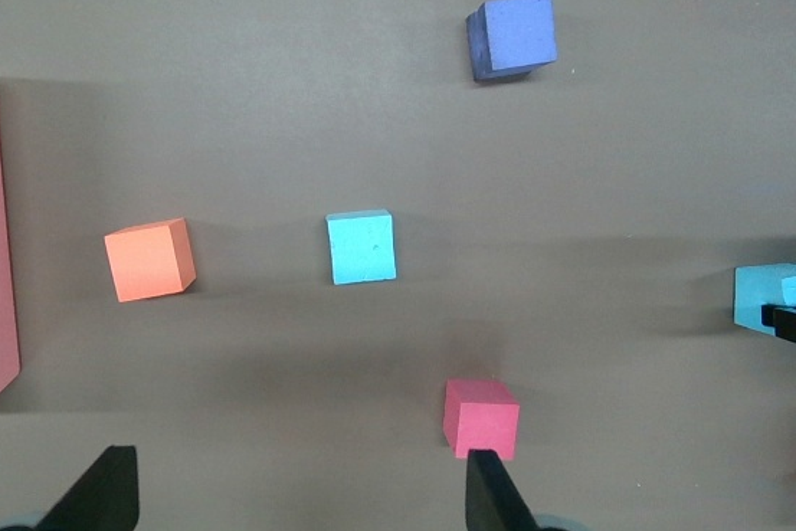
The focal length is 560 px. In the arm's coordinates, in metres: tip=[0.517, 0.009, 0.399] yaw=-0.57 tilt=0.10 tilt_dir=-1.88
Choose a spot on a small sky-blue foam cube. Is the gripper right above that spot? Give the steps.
Small sky-blue foam cube: at (359, 233)
Where the gripper would land: (318, 237)
Gap right in the picture ~ 0.037 m
Gap up in the picture ~ 0.012 m
Picture right, in the arm's axes = (cos(yaw), sin(yaw)) = (cos(-0.57), sin(-0.57)) = (0.842, -0.540)
Picture up, in the arm's axes = (-sin(yaw), cos(yaw)) = (0.540, 0.842)
Move = gap right * picture right + gap up * picture up = 0.037 * (0.842, -0.540) + 0.012 * (0.540, 0.842) = (0.038, -0.010) m
Target = tip + move = (0.517, 0.009) + (0.038, -0.010) = (0.555, -0.001) m
Length of the move = sqrt(0.038**2 + (-0.010)**2) = 0.039 m
Lined up (within 0.02 m)? 0.039 >= 0.02, so no
